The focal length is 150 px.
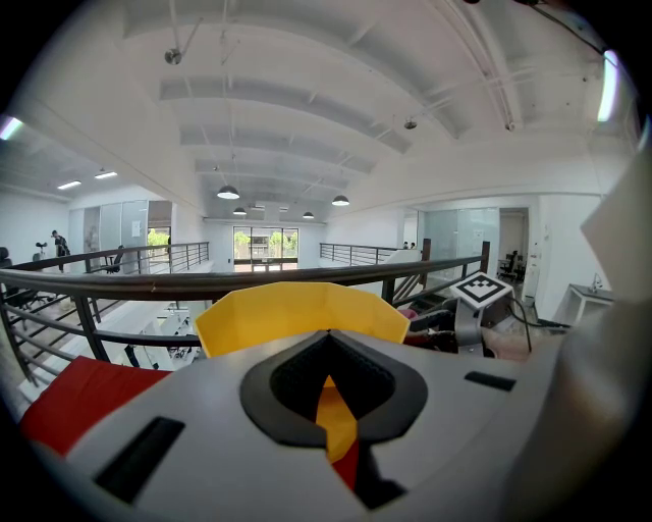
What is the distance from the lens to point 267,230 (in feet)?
19.518

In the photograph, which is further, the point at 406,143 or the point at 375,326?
the point at 406,143

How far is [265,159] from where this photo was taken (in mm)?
3420

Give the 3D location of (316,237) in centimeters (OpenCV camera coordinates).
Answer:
(-44.1, -84.3, 653.9)

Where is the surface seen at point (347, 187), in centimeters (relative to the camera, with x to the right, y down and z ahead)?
(75.8, -247.7, 516.4)

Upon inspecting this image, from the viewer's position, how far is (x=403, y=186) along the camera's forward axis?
3575 millimetres

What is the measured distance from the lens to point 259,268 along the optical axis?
589.9cm

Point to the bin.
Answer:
(296, 311)

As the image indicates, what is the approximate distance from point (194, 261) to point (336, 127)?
5.523m

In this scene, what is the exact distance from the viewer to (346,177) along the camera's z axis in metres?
4.632

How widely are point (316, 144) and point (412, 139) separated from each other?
221.0 centimetres

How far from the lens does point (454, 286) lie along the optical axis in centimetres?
18.0

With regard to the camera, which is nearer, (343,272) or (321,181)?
(343,272)

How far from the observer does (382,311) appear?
0.203 metres

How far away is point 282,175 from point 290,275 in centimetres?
441.3

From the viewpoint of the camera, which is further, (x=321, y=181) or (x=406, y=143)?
(x=321, y=181)

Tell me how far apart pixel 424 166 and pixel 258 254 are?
6193 millimetres

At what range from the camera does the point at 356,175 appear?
14.820ft
